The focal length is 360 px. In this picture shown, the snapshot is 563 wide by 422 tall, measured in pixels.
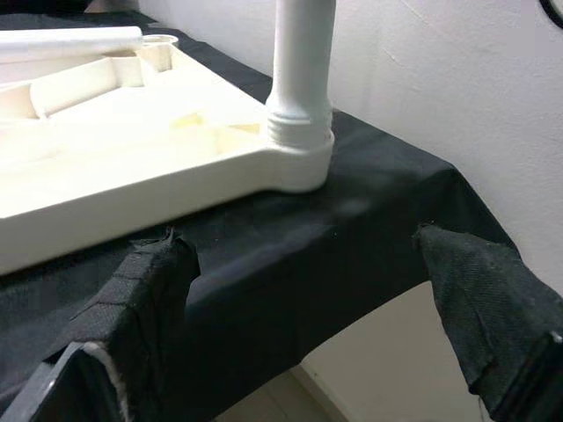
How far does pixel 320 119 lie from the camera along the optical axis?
26.5cm

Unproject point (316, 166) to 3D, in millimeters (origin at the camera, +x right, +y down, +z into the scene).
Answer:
(26, -34, 277)

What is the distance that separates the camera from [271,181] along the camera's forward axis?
0.276m

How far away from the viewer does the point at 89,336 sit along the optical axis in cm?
6.0

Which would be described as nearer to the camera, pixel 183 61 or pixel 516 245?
pixel 516 245

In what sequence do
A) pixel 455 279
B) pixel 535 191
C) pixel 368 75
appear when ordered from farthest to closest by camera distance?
1. pixel 368 75
2. pixel 535 191
3. pixel 455 279

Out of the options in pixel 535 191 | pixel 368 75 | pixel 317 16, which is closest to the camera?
pixel 317 16

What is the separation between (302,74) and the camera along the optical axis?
0.244m

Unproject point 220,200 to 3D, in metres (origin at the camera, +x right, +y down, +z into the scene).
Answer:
(-0.045, -0.008, 0.257)

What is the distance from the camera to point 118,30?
417 mm

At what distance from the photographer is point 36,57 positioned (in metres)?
0.360

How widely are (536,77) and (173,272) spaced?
31.4cm

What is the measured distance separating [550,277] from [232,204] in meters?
0.284

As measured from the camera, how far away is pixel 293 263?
0.231 meters

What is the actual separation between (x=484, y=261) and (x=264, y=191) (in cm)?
21.3

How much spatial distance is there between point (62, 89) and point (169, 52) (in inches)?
5.75

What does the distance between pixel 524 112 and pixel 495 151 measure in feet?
0.126

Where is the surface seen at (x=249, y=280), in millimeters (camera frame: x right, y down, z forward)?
(-20, 42, 213)

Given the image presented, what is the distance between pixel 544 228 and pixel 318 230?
206mm

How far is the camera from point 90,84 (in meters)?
0.389

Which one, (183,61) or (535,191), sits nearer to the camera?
(535,191)

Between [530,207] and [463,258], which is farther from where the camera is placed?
[530,207]

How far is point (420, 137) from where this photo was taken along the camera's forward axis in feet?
1.205
